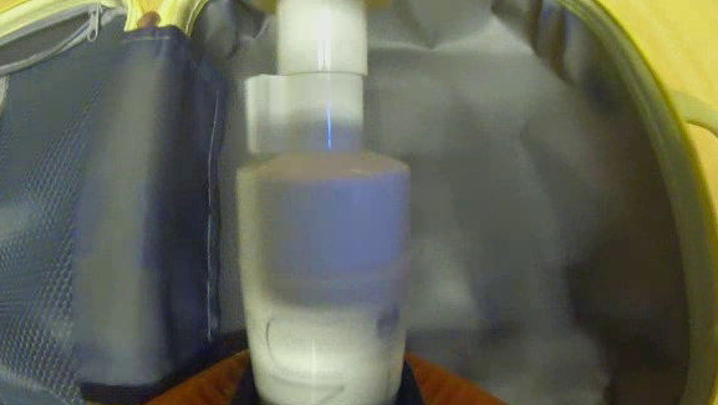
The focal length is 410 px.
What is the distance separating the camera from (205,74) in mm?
179

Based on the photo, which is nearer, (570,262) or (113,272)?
(113,272)

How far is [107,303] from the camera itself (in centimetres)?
11.5

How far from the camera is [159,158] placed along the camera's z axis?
0.138m

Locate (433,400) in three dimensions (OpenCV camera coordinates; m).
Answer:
(0.024, 0.068, 0.106)

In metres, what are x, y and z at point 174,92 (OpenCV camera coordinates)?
(-0.077, -0.053, 0.150)

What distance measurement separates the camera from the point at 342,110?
0.334 ft

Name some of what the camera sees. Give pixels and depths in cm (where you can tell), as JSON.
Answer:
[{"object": "mesh pocket", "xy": [20, 239]}, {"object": "white pump bottle", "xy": [321, 239], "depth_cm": 9.3}]

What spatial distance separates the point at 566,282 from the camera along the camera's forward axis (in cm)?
19.4

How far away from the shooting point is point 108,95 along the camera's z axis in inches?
5.42

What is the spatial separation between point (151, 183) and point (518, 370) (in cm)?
19.5

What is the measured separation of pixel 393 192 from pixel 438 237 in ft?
0.352

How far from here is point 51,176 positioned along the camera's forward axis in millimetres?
167

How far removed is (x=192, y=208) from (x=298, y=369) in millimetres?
94

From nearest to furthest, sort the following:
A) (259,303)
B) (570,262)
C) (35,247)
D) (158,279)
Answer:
(259,303), (158,279), (35,247), (570,262)

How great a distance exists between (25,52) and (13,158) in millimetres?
87

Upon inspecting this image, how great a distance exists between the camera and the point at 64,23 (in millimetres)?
179

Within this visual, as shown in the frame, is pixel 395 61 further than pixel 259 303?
Yes
